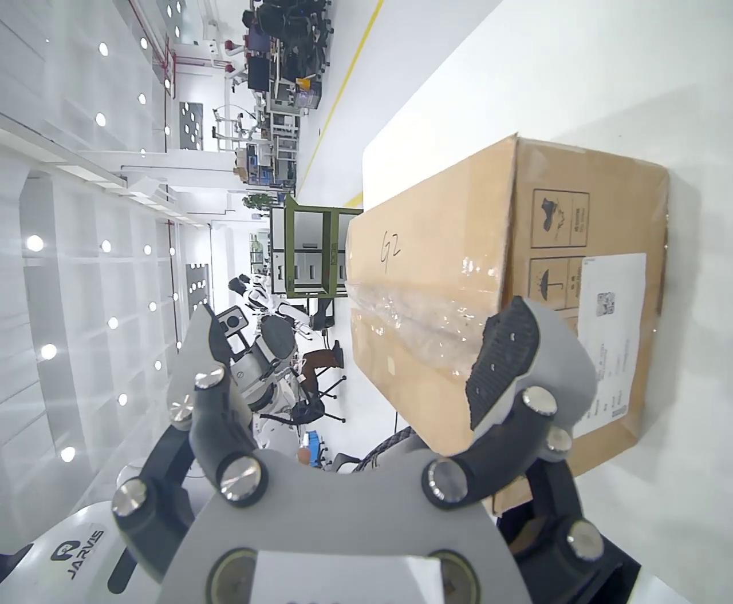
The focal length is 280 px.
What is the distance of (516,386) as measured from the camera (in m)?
0.072

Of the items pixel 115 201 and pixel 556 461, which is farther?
pixel 115 201

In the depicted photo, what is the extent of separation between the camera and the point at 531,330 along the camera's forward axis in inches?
3.08

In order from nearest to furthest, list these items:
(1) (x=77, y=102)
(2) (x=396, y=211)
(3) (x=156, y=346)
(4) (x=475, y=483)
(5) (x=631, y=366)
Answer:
(4) (x=475, y=483) → (5) (x=631, y=366) → (2) (x=396, y=211) → (1) (x=77, y=102) → (3) (x=156, y=346)

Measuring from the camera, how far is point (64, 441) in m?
3.581

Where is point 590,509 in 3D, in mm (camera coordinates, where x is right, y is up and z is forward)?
(244, -229, 258)

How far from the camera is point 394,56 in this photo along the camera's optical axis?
6.772 feet

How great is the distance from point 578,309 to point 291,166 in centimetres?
640.1

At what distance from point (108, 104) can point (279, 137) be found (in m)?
2.815

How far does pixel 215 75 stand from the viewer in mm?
5347

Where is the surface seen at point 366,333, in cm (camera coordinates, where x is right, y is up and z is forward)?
(1.1, -6.0, 39.7)

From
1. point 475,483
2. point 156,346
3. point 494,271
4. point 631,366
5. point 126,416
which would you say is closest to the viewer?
point 475,483

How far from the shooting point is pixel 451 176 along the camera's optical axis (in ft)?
0.630

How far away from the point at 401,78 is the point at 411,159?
1976mm

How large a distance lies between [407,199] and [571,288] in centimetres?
15.4

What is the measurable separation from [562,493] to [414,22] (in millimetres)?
2591

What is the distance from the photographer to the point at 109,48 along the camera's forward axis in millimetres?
3856

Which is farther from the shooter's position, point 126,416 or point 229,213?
point 229,213

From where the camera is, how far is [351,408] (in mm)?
3161

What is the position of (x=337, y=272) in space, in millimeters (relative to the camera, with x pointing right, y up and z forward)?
(-163, 143, 2053)

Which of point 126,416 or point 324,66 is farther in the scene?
point 126,416

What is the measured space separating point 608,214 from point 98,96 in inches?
250.60

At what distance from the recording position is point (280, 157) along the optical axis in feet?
18.538
